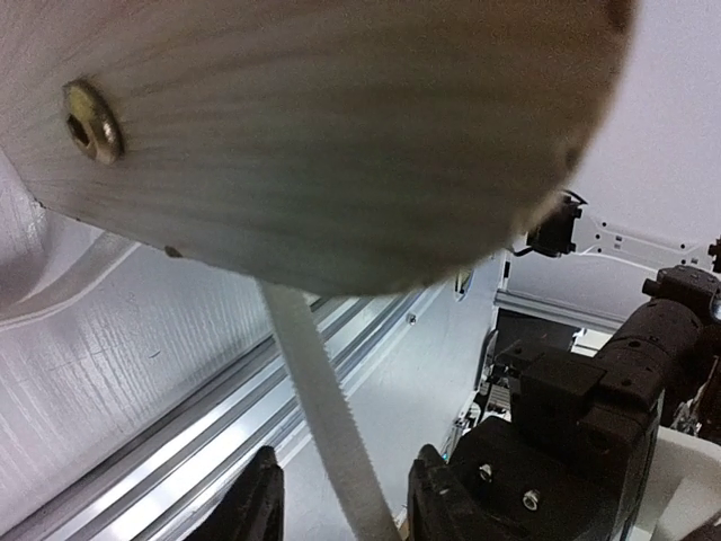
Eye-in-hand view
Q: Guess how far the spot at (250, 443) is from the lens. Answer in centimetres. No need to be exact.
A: 21 centimetres
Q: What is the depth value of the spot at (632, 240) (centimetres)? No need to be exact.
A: 38 centimetres
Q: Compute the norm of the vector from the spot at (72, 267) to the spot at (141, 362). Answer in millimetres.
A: 54 millimetres
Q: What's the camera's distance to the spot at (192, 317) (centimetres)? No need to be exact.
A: 17 centimetres
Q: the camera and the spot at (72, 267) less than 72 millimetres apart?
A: no
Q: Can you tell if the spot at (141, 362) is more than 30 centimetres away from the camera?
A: no
